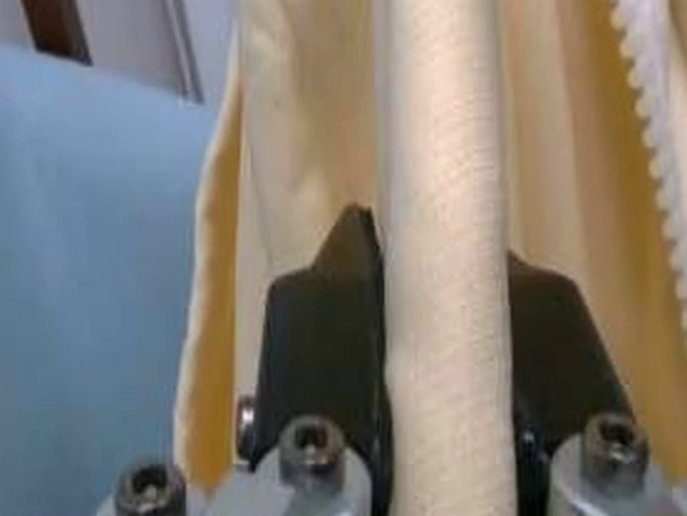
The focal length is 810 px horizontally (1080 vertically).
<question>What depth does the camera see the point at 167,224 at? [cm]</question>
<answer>65.2</answer>
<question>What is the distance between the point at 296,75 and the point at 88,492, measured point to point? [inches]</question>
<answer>25.4</answer>
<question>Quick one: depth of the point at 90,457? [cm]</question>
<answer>71.8</answer>
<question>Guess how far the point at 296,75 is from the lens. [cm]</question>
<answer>16.2</answer>
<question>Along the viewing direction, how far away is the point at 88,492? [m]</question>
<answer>0.736</answer>
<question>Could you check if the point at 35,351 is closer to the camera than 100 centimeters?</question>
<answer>Yes.</answer>
